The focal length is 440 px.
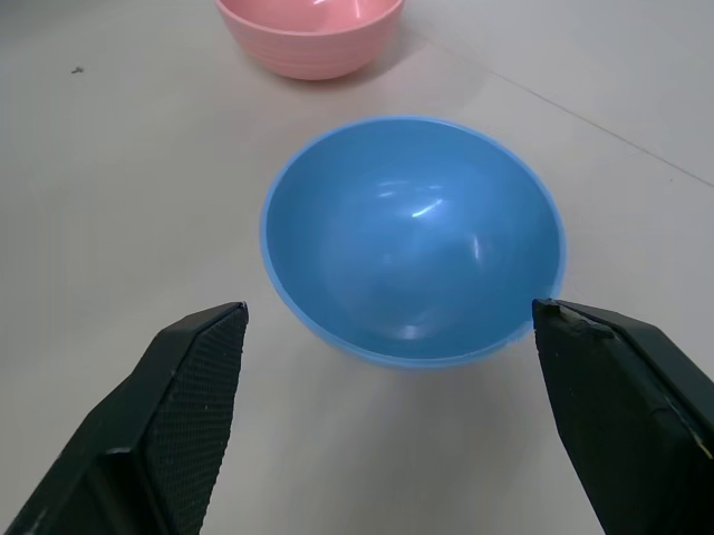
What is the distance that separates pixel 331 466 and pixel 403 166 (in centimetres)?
15.2

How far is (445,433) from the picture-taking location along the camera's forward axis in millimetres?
189

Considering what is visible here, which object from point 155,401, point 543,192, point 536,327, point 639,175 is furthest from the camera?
point 639,175

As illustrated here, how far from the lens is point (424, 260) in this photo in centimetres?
23.6

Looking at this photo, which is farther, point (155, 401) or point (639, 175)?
point (639, 175)

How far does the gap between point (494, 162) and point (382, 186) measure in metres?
0.06

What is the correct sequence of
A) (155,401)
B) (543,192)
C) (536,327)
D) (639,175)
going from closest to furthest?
(155,401), (536,327), (543,192), (639,175)

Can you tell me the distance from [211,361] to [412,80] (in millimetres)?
313

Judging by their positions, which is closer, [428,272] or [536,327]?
[536,327]

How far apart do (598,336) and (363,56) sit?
0.27m

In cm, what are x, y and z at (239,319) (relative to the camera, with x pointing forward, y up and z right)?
(9.7, -1.2, -2.5)

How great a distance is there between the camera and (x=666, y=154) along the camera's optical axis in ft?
1.02

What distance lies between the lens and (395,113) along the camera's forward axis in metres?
0.31

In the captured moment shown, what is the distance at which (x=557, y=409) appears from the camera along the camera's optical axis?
0.288 ft

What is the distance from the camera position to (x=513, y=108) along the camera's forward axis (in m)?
0.33

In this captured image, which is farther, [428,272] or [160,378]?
[428,272]

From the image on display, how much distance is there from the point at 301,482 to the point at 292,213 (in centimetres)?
11.7

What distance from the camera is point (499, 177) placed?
222 millimetres

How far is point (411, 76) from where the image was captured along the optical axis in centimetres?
34.1

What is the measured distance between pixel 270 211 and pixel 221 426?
119 mm

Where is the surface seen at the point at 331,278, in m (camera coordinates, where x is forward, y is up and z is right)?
(0.220, -0.006, -0.009)

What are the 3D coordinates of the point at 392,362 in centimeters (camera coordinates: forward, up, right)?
(15.3, -3.4, 1.5)

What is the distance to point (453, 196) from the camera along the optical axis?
0.24 metres
